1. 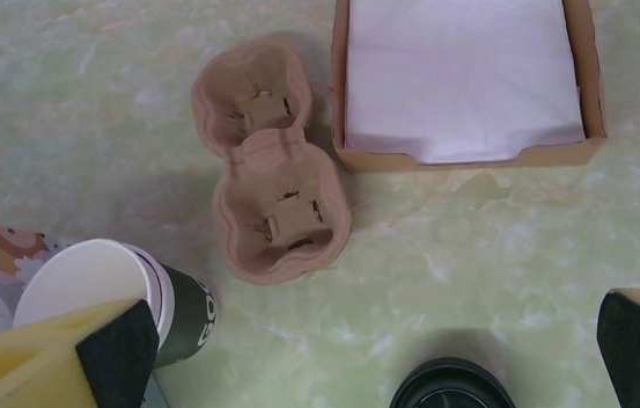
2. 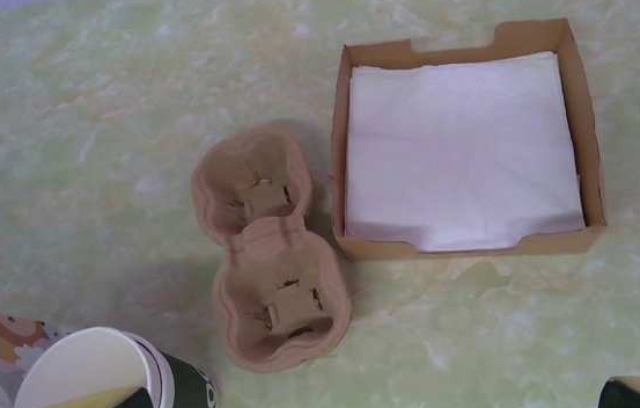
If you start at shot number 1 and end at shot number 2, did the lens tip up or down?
up
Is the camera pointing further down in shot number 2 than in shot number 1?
no
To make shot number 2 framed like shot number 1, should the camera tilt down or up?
down
